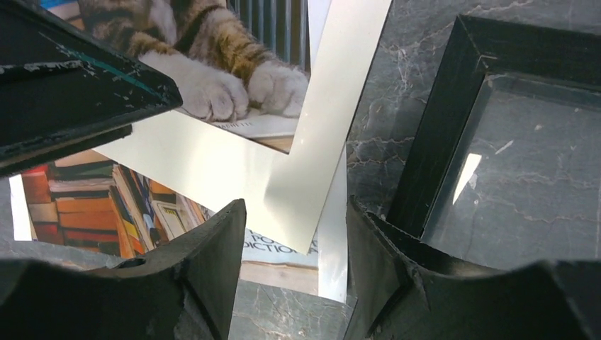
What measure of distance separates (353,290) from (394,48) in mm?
121

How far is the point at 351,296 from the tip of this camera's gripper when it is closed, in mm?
60

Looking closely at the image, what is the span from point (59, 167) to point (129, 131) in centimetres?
9.1

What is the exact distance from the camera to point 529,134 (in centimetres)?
11.9

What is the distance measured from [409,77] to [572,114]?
0.196ft

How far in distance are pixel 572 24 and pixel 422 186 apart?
0.077 m

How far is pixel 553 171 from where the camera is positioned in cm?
11.8

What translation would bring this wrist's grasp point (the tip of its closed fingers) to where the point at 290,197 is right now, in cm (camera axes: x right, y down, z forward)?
(-0.3, -0.2, 1.4)

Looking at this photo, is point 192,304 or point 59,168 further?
point 59,168

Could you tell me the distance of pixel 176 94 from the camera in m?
0.128

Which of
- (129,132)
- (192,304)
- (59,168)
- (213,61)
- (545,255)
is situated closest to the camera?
(192,304)

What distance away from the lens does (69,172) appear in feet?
0.762

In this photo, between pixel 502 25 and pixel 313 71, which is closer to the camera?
pixel 502 25

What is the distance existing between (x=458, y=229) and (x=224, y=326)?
0.345ft

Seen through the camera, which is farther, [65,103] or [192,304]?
[65,103]

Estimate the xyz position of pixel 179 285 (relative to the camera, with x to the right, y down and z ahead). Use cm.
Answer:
(-2.7, 2.5, 6.8)

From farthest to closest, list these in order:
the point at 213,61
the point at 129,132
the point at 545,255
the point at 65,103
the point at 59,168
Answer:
the point at 59,168 > the point at 129,132 > the point at 213,61 > the point at 545,255 > the point at 65,103

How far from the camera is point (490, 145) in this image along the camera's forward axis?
124 mm

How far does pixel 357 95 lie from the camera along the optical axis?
0.141m

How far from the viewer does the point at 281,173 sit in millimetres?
163

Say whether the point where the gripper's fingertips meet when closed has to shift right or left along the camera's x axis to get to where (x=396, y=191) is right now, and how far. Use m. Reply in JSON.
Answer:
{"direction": "right", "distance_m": 0.043}

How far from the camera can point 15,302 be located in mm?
33

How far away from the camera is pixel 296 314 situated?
180 millimetres

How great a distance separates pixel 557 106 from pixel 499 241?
0.190ft

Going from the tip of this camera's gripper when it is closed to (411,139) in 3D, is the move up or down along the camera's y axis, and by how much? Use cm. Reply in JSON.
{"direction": "up", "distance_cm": 3.1}

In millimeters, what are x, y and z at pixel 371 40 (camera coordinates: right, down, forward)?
(32, -57, 134)

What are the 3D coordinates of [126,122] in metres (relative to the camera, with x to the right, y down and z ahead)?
(-0.065, -0.018, 0.115)
